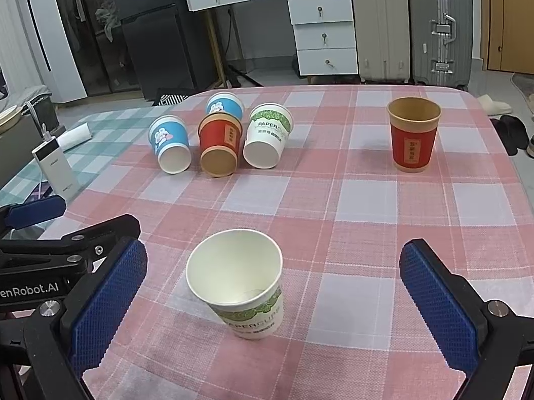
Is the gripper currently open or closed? It is open.
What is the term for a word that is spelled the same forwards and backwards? Such a word is called a palindrome.
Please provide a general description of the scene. Several paper cups with coloured designs are arranged on a table covered with a checked cloth, and the jaws of a gripper reach in from the sides. Some of the cups are grouped together, while others stand apart. Drawers and suitcases are visible in the background.
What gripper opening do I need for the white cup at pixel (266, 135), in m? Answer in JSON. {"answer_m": 0.06}
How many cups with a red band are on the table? Two.
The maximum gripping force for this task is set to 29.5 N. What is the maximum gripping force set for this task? 29.5 N.
